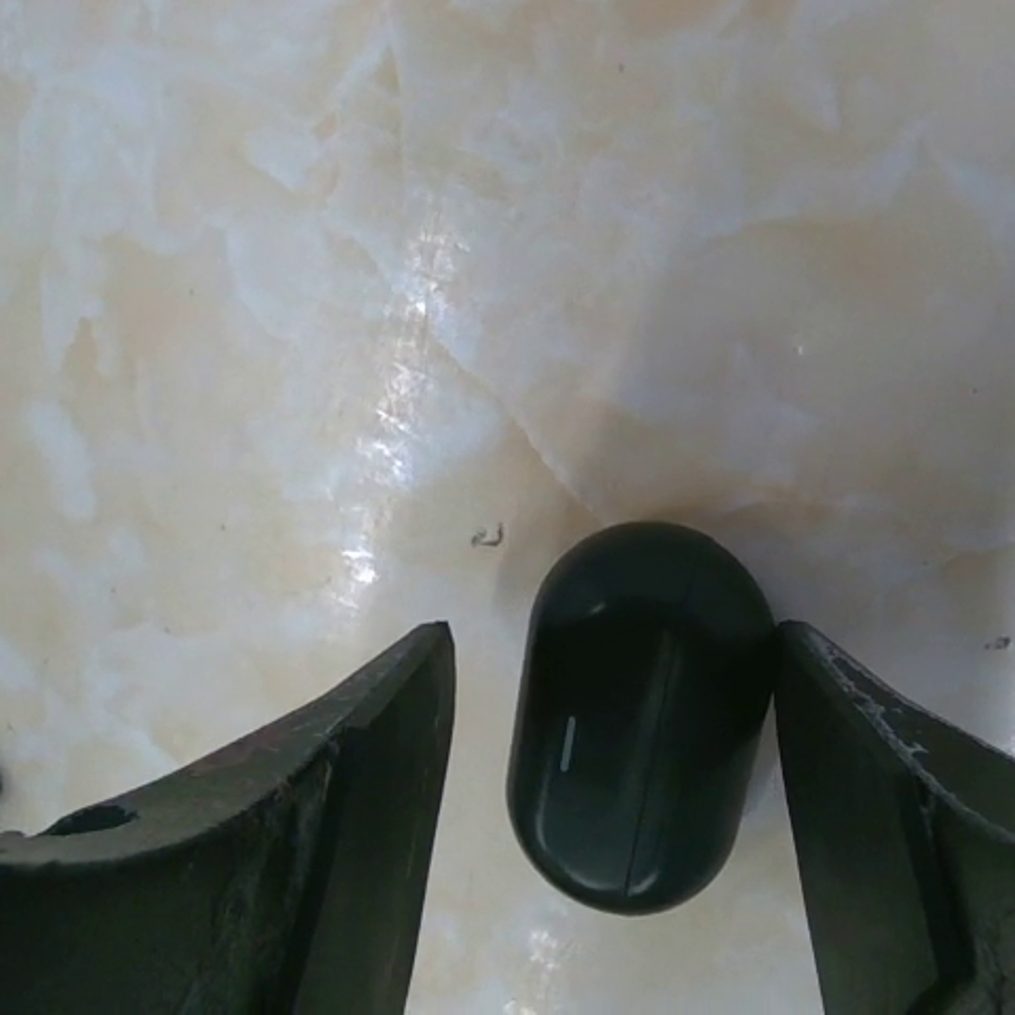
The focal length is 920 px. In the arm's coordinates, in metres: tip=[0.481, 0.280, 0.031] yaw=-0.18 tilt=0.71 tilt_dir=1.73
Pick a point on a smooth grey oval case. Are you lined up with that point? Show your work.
Smooth grey oval case: pixel (648, 677)
Where the gripper would land if lowered straight down: (614, 639)
Gap right in the picture ≈ 0.009 m
Gap up in the picture ≈ 0.001 m
Picture right, in the arm's axes = (cos(yaw), sin(yaw)) = (cos(-0.18), sin(-0.18)) = (0.984, -0.179)
Picture up, in the arm's axes = (-sin(yaw), cos(yaw)) = (0.179, 0.984)
Move = gap right × picture right + gap up × picture up = 0.009 × (0.984, -0.179) + 0.001 × (0.179, 0.984) = (0.009, -0.001) m
New position = tip + move = (0.481, 0.280) + (0.009, -0.001) = (0.490, 0.279) m
Length of the move = √(0.009² + (-0.001)²) = 0.009 m
Lined up (within 0.02 m)? 0.009 < 0.02, so yes
